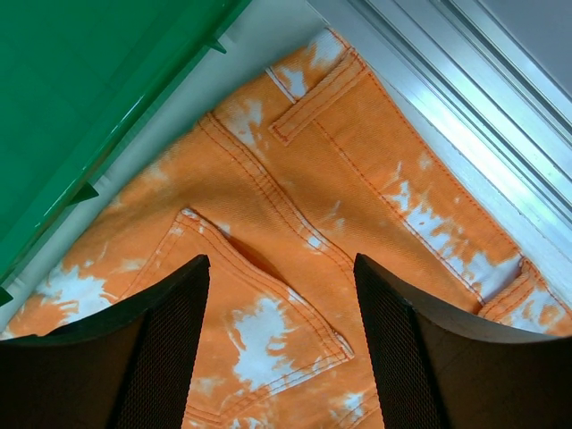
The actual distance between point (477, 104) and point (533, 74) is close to 3 cm.
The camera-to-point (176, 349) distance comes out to 10 cm.
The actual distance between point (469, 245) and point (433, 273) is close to 3 cm.
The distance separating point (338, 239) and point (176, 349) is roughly 12 cm.
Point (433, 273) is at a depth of 21 cm.
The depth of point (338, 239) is 20 cm.
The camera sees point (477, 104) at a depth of 20 cm.
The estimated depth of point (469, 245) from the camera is 21 cm.
